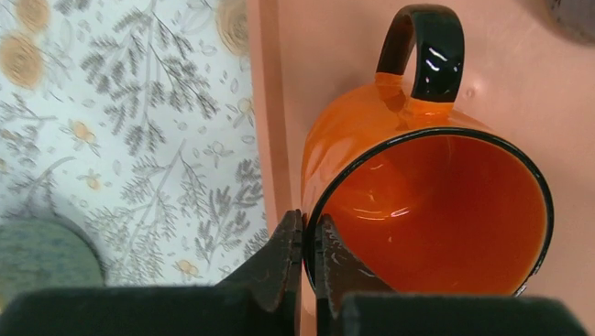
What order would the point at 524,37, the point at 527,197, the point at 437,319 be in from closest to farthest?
the point at 437,319 < the point at 527,197 < the point at 524,37

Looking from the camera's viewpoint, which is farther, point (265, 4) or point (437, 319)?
point (265, 4)

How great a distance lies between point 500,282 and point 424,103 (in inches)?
2.94

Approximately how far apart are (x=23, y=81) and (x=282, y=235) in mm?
292

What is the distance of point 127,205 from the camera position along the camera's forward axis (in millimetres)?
315

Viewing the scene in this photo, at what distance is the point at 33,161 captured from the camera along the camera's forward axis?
12.85 inches

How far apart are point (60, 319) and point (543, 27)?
22.7 cm

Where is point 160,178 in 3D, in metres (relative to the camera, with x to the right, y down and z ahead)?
(-0.102, 0.008, 0.298)

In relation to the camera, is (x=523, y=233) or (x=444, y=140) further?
(x=444, y=140)

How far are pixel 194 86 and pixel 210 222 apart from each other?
10.1 cm

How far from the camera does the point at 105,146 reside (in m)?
0.303

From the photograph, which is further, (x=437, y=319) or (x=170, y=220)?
(x=170, y=220)

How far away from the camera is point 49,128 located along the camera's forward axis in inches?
12.27

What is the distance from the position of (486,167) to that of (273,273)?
10.6cm

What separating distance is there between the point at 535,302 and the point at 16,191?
40.4 centimetres

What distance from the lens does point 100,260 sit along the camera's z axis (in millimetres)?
340

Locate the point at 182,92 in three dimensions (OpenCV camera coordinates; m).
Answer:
(-0.078, -0.051, 0.272)

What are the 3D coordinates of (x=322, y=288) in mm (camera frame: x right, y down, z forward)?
(5, 24, 78)

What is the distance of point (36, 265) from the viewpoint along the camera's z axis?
283mm

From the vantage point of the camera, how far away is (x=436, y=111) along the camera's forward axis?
122mm

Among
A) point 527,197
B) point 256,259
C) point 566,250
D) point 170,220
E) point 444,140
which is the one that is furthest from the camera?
point 170,220

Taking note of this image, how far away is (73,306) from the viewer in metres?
0.034

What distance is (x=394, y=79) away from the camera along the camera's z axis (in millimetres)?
160
